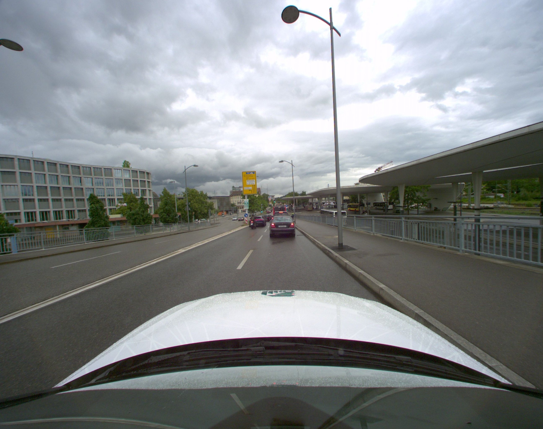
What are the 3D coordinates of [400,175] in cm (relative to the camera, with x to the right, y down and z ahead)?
(1142, -342, 1855)

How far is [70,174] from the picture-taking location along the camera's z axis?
216 ft

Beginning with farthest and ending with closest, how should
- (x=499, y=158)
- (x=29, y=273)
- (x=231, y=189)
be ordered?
(x=231, y=189) → (x=499, y=158) → (x=29, y=273)

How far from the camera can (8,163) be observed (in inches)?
2143

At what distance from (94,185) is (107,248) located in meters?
80.0

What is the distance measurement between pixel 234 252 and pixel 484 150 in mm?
13263

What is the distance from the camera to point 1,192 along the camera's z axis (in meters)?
53.4

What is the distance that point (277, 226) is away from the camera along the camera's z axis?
41.9ft

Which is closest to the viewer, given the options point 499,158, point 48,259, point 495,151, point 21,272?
point 21,272

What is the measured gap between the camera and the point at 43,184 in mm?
59450

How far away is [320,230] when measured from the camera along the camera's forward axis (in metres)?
14.6

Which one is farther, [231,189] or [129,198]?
[129,198]

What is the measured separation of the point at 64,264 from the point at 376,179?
24628mm

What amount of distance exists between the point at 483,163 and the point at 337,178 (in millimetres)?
11043

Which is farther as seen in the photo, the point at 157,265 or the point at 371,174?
the point at 371,174

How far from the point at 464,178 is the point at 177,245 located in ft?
109

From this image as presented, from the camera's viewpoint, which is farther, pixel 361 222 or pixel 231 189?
pixel 231 189

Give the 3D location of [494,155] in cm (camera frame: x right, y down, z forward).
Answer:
(1141, -296, 1058)

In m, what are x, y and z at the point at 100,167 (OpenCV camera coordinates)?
(-62.18, -16.10, 72.34)

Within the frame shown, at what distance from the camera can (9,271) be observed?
6.59m

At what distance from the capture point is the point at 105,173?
2895 inches

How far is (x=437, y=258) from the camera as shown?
5091 millimetres

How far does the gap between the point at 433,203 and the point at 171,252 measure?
7294cm
